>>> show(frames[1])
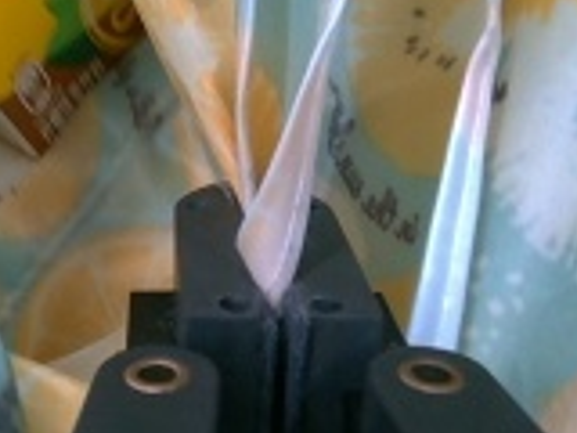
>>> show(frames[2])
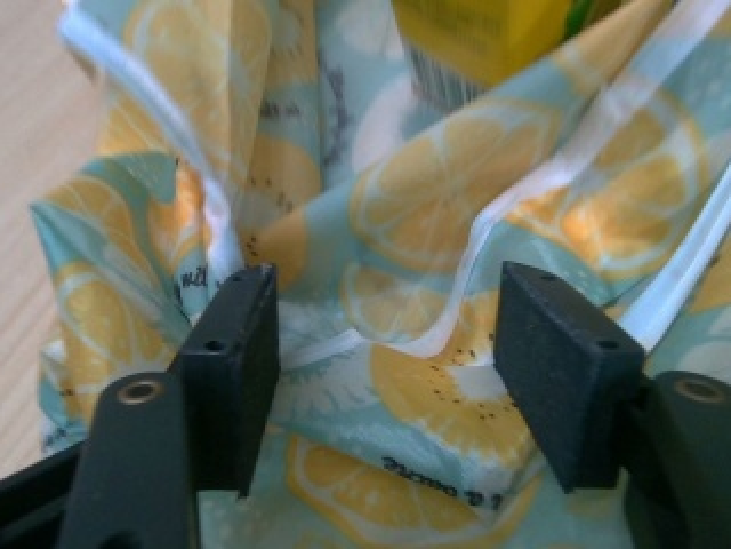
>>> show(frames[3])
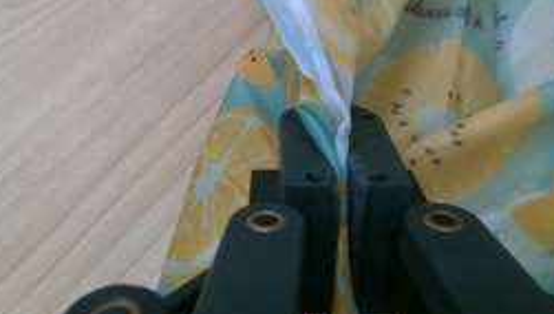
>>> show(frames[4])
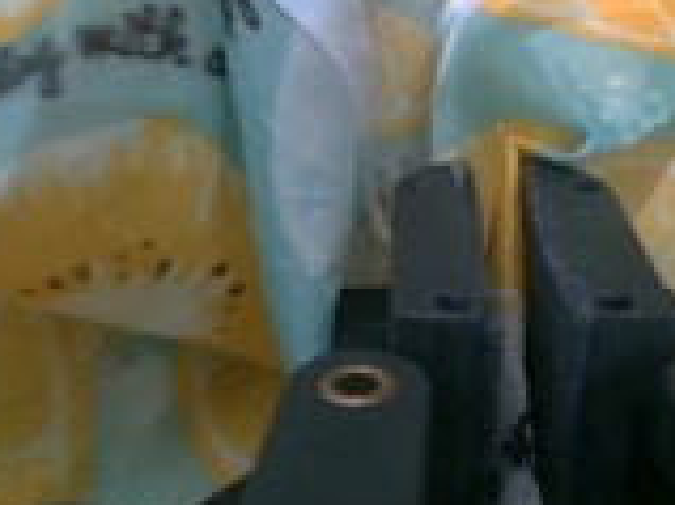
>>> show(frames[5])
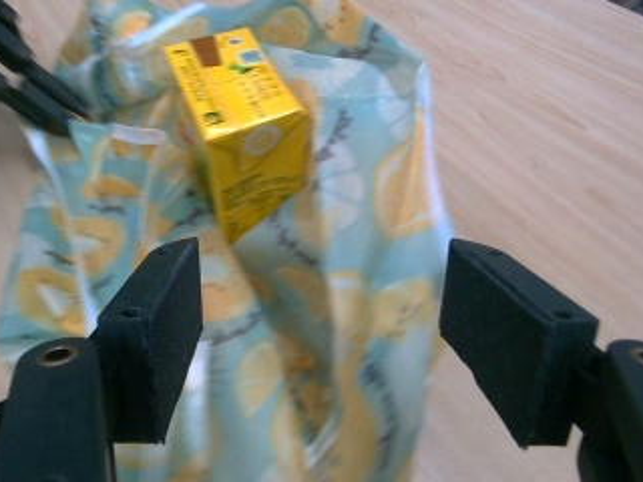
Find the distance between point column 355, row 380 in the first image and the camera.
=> 8.3 centimeters
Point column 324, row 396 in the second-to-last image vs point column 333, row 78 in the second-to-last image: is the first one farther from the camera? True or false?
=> false
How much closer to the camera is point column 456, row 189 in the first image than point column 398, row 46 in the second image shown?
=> 6.0 centimeters
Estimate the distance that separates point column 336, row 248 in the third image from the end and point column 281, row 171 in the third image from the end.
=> 1.6 centimeters
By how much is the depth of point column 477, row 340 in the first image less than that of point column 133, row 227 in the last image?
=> 11.9 centimeters
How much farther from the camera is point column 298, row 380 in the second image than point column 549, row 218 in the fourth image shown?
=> 2.2 centimeters
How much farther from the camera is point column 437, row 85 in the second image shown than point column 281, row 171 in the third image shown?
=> 5.7 centimeters
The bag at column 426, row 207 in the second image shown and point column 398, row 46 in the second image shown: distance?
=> 6.9 centimeters
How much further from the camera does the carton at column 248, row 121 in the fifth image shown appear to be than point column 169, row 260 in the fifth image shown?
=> 6.3 centimeters
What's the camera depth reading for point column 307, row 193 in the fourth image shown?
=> 9.7 centimeters
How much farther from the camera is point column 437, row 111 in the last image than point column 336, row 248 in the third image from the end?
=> 25.4 centimeters
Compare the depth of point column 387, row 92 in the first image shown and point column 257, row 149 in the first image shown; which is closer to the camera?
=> point column 257, row 149 in the first image shown
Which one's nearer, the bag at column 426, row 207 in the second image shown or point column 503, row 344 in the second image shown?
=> point column 503, row 344 in the second image shown
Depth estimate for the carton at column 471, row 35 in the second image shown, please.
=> 11.5 centimeters
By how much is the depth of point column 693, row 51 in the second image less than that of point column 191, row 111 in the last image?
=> 3.9 centimeters
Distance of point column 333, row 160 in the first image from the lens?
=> 13.4 centimeters
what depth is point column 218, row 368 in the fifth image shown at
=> 16.5 centimeters
